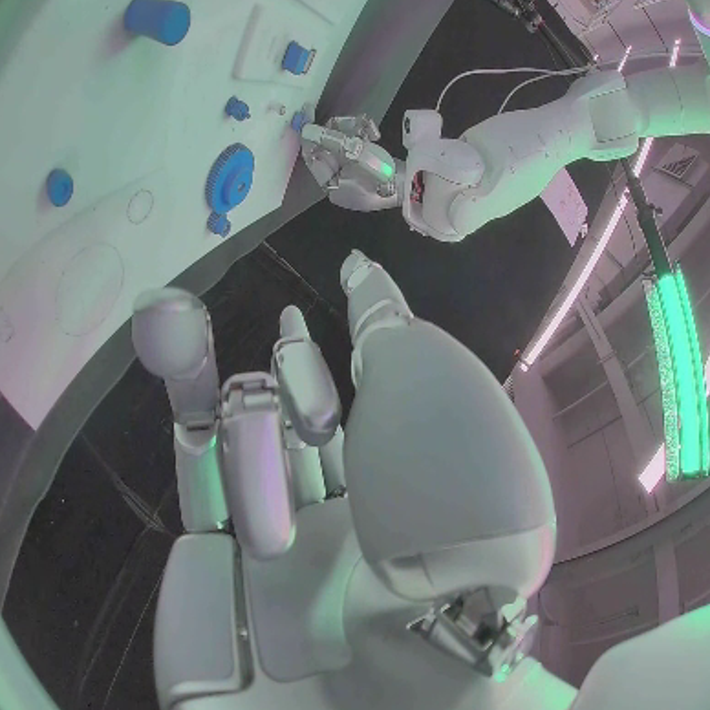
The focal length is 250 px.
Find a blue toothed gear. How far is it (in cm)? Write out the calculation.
Pixel: (231, 174)
Endpoints: (214, 211), (246, 147)
Size in the image = sqrt((246 - 214)**2 + (211 - 147)**2) = 72 px
True size ~ 5.9 cm
Distance from the camera = focal length * true size / size in the image = 250 * 5.9 / 72 = 20.5 cm
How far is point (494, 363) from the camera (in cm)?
108.0
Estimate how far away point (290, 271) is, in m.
0.97
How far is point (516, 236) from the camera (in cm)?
94.0
